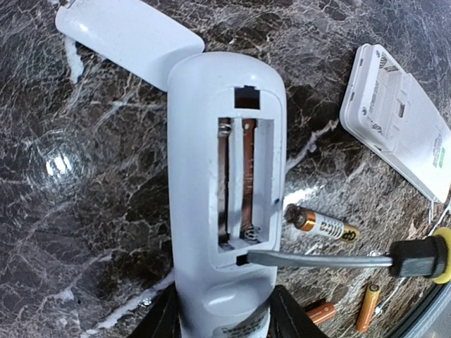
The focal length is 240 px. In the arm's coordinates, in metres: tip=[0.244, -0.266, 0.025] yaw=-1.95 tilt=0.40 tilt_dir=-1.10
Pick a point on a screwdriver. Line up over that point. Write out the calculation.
Screwdriver: pixel (411, 255)
Going straight down, the gripper lands at: (225, 297)
Offset right in the image: about 0.045 m
Offset up in the image: about 0.032 m
Image right, in the arm's axes = (cos(yaw), sin(yaw)) = (cos(-1.95), sin(-1.95)) = (-0.370, -0.929)
Image up, in the arm's axes = (-sin(yaw), cos(yaw)) = (0.929, -0.370)
Move = offset right * image right + offset up * image up = 0.045 * (-0.370, -0.929) + 0.032 * (0.929, -0.370) = (0.013, -0.054) m
Target = tip + move = (0.244, -0.266) + (0.013, -0.054) = (0.257, -0.320) m
Length of the move = sqrt(0.013^2 + (-0.054)^2) = 0.056 m
Lined up before the move (within 0.02 m)? 0.056 >= 0.02, so no
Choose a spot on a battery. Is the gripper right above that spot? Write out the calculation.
Battery: pixel (311, 222)
Going straight down, the gripper lands at: (225, 297)
Offset right in the image: about 0.043 m
Offset up in the image: about 0.028 m
Image right, in the arm's axes = (cos(yaw), sin(yaw)) = (cos(-1.95), sin(-1.95)) = (-0.370, -0.929)
Image up, in the arm's axes = (-sin(yaw), cos(yaw)) = (0.929, -0.370)
Move = offset right * image right + offset up * image up = 0.043 * (-0.370, -0.929) + 0.028 * (0.929, -0.370) = (0.010, -0.050) m
Target = tip + move = (0.244, -0.266) + (0.010, -0.050) = (0.254, -0.316) m
Length of the move = sqrt(0.010^2 + (-0.050)^2) = 0.051 m
Lined up (within 0.02 m)? 0.051 >= 0.02, so no
